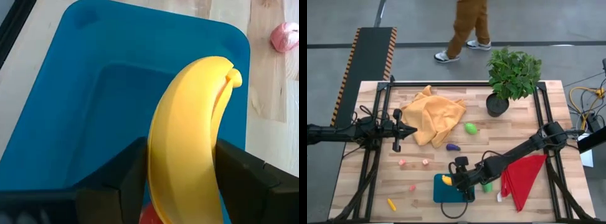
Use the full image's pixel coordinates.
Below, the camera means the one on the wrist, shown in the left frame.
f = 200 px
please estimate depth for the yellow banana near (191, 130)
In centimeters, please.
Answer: 9.0
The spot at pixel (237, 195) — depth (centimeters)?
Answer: 7.5
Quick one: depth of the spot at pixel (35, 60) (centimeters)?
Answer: 20.2
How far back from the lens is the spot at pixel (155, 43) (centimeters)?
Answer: 15.8
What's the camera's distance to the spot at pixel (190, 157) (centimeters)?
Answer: 8.6
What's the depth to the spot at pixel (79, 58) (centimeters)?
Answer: 16.3
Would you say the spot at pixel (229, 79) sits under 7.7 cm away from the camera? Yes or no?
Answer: no
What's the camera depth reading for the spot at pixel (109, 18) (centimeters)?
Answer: 14.3
